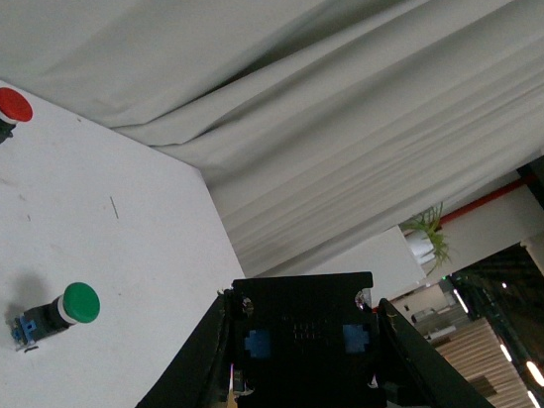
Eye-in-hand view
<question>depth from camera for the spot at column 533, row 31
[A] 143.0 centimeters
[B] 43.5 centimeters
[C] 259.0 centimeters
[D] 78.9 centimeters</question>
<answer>D</answer>
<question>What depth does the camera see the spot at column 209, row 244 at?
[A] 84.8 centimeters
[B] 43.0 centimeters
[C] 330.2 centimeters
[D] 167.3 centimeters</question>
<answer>A</answer>
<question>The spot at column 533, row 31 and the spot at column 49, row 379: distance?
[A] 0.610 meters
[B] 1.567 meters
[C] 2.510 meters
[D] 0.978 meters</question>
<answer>D</answer>
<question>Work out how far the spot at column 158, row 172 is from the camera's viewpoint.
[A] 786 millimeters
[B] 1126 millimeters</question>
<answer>A</answer>
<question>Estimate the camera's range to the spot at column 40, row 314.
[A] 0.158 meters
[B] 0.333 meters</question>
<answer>B</answer>
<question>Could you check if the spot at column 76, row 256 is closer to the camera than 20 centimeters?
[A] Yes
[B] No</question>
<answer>B</answer>
